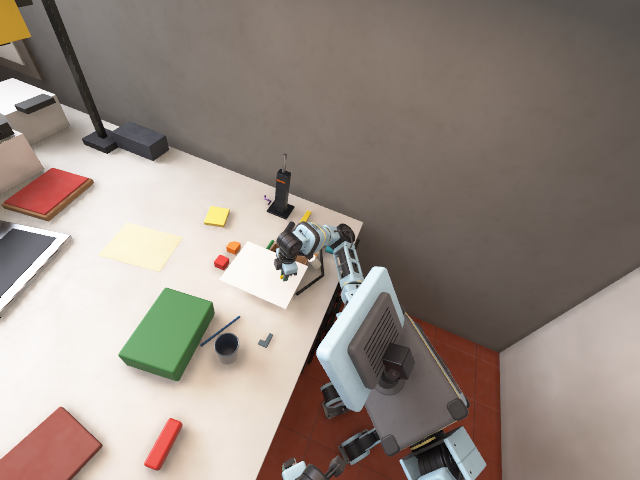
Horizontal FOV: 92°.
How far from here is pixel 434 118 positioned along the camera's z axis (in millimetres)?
1306

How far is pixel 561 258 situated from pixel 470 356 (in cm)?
97.3

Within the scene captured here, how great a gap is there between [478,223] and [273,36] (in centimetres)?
128.9

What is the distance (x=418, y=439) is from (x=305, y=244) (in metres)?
0.67

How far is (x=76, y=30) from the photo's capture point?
1.65m

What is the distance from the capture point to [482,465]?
840 mm

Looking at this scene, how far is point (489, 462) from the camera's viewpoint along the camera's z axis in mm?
1770

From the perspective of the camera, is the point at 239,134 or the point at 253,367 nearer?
the point at 253,367

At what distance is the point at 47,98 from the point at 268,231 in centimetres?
138.1

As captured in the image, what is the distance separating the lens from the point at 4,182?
147.3 cm

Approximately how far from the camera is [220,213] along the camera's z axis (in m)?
1.60

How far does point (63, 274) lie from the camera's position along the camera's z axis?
1.27m

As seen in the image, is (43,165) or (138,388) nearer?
(138,388)

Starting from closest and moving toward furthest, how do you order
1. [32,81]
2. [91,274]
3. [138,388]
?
[138,388], [91,274], [32,81]

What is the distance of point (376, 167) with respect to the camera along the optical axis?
156.4 cm

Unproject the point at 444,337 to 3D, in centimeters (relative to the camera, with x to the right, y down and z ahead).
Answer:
(89.4, 70.0, 223.6)

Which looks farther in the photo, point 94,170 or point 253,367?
point 94,170

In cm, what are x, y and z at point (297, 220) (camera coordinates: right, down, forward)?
(-12.2, -10.6, 168.8)

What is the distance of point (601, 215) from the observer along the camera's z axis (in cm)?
132.9

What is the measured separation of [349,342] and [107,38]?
195.7 cm

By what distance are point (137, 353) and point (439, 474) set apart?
0.97m

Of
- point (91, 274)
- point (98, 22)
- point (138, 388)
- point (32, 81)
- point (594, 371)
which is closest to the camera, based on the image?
point (138, 388)

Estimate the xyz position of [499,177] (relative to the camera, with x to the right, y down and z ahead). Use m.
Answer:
(0.793, -0.276, 1.375)
